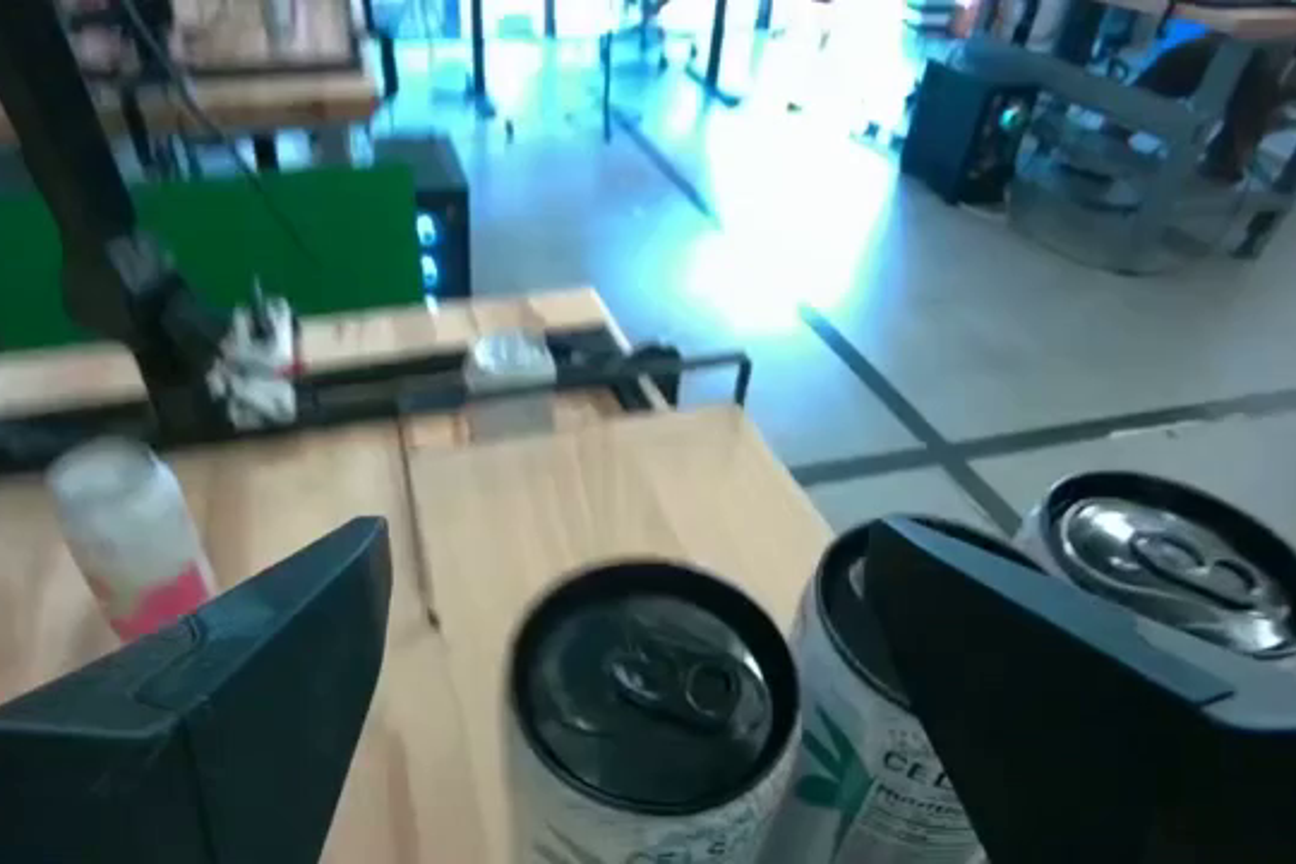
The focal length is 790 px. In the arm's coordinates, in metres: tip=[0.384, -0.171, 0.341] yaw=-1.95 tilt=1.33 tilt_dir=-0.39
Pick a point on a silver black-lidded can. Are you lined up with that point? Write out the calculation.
Silver black-lidded can: at (1143, 538)
Going straight down, the gripper lands at: (627, 758)
Offset right in the image ≈ 0.118 m
Offset up in the image ≈ 0.049 m
Image right, in the arm's axes = (cos(yaw), sin(yaw)) = (cos(-1.95), sin(-1.95)) = (-0.370, -0.929)
Image up, in the arm's axes = (-sin(yaw), cos(yaw)) = (0.929, -0.370)
Move = offset right * image right + offset up * image up = 0.118 * (-0.370, -0.929) + 0.049 * (0.929, -0.370) = (0.002, -0.128) m
Target = tip + move = (0.384, -0.171) + (0.002, -0.128) = (0.386, -0.299) m
Length of the move = sqrt(0.002^2 + (-0.128)^2) = 0.128 m
Lined up (within 0.02 m)? 0.128 >= 0.02, so no
